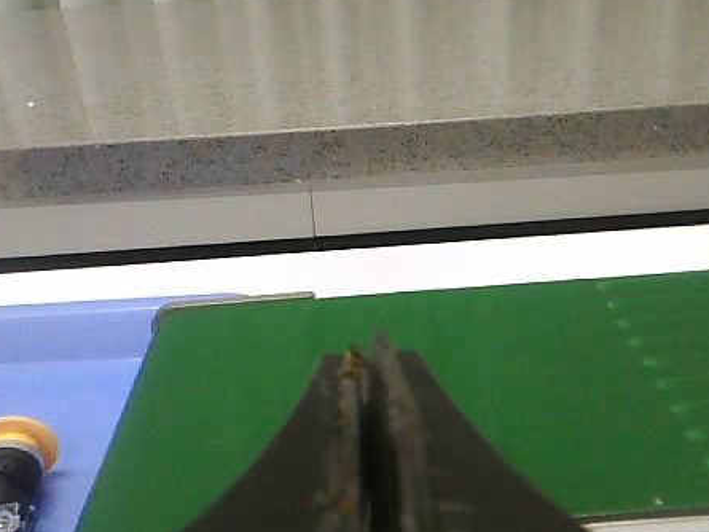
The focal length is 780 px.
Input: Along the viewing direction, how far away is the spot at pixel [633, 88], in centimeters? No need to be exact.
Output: 57 centimeters
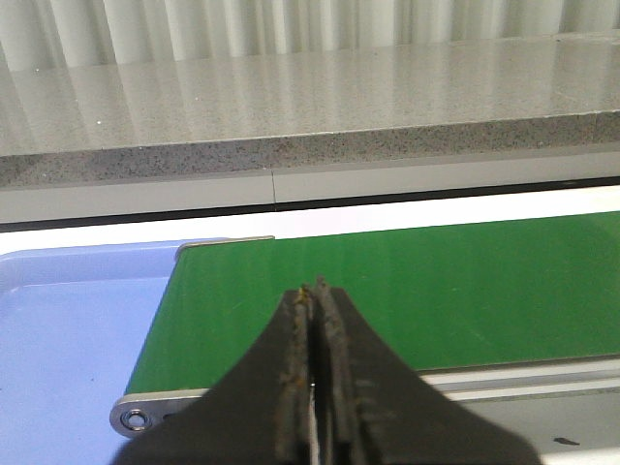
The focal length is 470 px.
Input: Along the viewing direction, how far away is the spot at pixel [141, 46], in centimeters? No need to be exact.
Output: 100 centimeters
